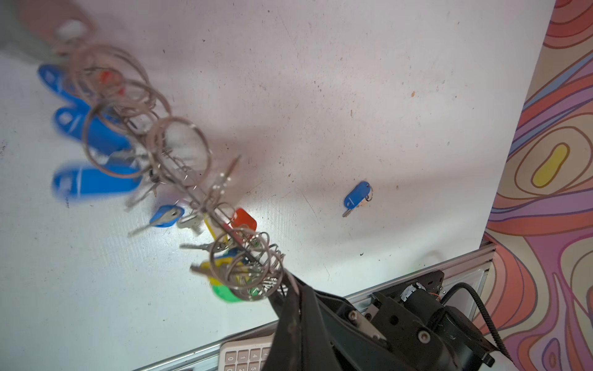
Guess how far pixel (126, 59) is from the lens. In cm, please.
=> Approximately 17.8 centimeters.
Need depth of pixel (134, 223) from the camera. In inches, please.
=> 8.4 inches or so.
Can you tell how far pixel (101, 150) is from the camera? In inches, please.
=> I'd estimate 7.4 inches.
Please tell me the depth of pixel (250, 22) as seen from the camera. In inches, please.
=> Roughly 8.1 inches from the viewpoint.
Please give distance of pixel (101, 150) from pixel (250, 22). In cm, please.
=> Around 17.9 centimeters, point to point.
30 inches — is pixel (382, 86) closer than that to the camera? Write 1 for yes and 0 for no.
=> 1
